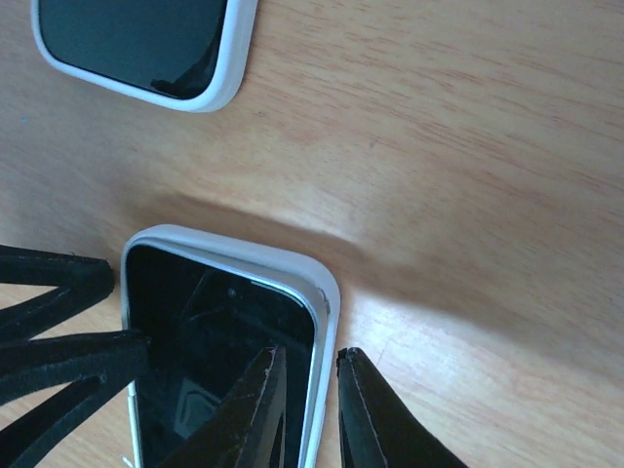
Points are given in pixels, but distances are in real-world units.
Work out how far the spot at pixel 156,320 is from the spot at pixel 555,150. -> 127 millimetres
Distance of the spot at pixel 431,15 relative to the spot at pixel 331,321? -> 85 millimetres
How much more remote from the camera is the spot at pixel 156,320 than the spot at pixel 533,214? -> 35 millimetres
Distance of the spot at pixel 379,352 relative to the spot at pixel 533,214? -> 60 millimetres
